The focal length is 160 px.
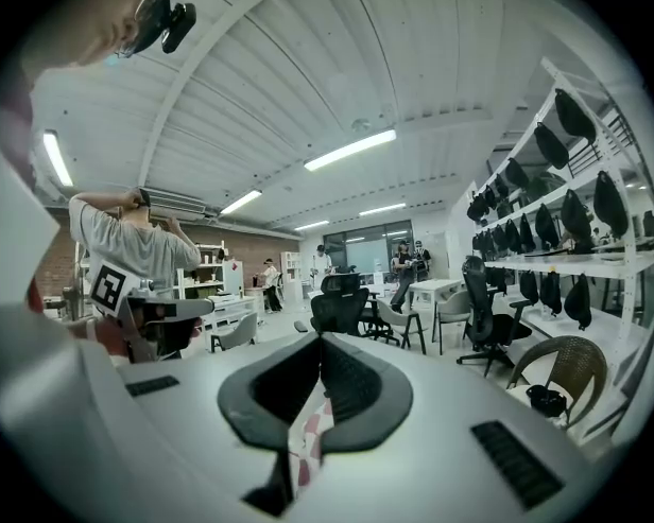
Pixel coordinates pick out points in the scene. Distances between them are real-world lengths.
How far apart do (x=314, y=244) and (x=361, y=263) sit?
60.09 inches

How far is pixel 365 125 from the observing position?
1244 millimetres

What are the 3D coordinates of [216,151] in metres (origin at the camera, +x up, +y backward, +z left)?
(1.542, -1.672, 1.555)

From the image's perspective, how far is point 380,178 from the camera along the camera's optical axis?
9.809ft

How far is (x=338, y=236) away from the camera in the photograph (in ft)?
15.427

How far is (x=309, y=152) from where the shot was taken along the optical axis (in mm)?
2078

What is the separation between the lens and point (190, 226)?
122.72 inches

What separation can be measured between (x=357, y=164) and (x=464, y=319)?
2.774m

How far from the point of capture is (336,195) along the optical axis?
12.030 feet

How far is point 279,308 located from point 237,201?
3.173m

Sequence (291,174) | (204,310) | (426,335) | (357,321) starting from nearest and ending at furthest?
(204,310) → (357,321) → (426,335) → (291,174)

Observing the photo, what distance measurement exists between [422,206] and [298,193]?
344.3 cm

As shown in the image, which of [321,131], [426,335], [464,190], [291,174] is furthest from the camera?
[464,190]

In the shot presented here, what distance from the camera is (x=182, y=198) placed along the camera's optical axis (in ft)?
7.846

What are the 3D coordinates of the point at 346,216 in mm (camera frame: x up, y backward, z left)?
(1290, -4491, -572)

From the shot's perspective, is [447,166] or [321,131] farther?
[447,166]

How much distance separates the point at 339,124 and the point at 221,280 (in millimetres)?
3835

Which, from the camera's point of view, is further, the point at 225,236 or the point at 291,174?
the point at 225,236

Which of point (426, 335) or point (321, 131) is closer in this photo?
point (321, 131)

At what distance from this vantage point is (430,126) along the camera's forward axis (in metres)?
1.362

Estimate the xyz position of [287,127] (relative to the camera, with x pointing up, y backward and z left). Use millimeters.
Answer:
(1641, -1567, 482)

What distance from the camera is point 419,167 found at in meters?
2.534

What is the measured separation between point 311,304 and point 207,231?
396.0 centimetres
